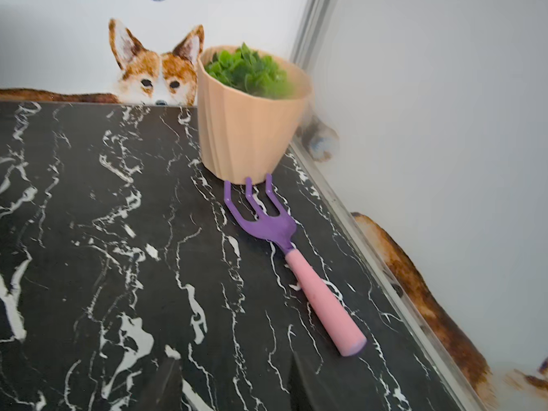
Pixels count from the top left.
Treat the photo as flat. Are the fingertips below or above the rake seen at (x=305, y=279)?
Below
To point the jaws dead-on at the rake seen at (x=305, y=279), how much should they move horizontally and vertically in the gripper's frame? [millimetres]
Right 66 millimetres, then down 91 millimetres
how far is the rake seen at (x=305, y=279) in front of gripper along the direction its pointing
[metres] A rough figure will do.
0.16 metres
